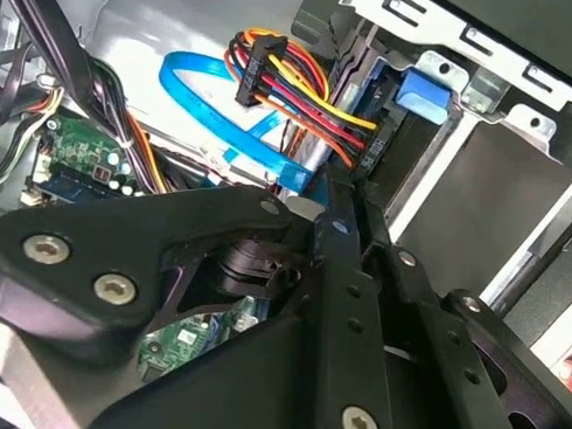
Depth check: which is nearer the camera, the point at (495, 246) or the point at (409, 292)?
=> The point at (409, 292).
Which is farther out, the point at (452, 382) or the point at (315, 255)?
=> The point at (315, 255).
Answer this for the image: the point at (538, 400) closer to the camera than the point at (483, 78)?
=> Yes.
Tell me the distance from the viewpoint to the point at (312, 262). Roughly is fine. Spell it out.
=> Ten centimetres.
